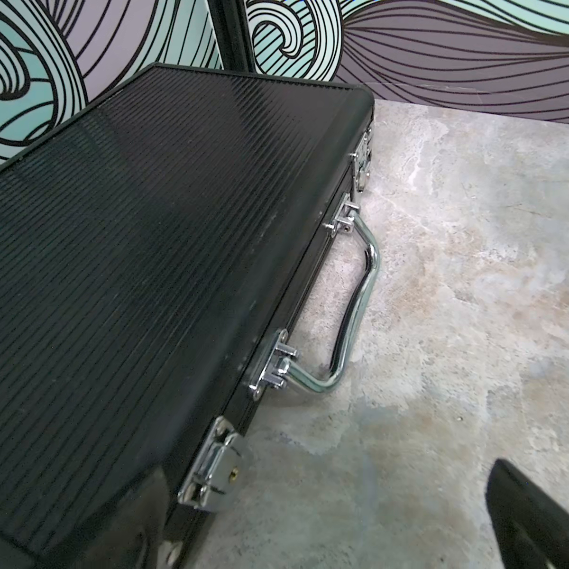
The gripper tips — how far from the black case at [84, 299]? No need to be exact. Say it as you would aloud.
Five inches
